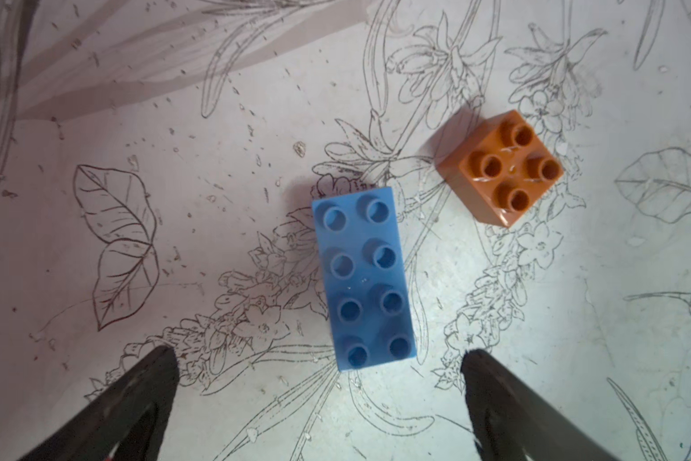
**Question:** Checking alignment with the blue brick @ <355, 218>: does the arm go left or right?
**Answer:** right

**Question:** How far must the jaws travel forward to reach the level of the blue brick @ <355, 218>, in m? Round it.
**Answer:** 0.04 metres

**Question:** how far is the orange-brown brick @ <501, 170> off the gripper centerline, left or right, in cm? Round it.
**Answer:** 7 centimetres to the right

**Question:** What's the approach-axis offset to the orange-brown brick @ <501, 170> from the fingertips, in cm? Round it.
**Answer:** 4 centimetres

